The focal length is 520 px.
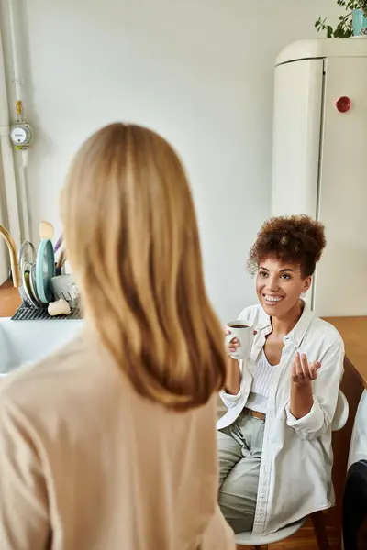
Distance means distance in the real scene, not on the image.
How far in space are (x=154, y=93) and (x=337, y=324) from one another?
3.86 ft

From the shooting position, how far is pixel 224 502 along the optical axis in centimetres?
143

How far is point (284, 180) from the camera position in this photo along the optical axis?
1.90 m

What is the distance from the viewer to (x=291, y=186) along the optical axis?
1838 millimetres

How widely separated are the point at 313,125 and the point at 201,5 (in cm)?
77

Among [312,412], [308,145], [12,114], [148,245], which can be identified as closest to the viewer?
[148,245]

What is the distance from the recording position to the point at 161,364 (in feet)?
2.09

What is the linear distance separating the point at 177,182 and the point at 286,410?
961mm

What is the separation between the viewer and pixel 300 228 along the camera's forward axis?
1.53 metres

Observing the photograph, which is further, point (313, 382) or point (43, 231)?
point (43, 231)

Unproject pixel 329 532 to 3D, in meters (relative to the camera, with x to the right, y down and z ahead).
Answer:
(0.53, 0.93, 1.87)

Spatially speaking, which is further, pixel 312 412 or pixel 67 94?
pixel 67 94

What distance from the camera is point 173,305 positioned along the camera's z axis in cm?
64

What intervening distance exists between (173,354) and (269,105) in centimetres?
176

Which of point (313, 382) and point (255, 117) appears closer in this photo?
point (313, 382)

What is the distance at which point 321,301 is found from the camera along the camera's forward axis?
5.96 feet

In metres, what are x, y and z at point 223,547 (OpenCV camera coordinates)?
(0.07, 0.45, 0.85)

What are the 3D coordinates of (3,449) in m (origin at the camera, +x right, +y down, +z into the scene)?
(-0.20, 0.19, 0.57)

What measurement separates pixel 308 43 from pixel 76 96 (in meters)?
0.95

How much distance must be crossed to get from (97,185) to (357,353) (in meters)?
1.20

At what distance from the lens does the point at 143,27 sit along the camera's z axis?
207 centimetres

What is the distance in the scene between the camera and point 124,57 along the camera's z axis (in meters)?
2.09

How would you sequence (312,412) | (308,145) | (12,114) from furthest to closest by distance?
(12,114), (308,145), (312,412)
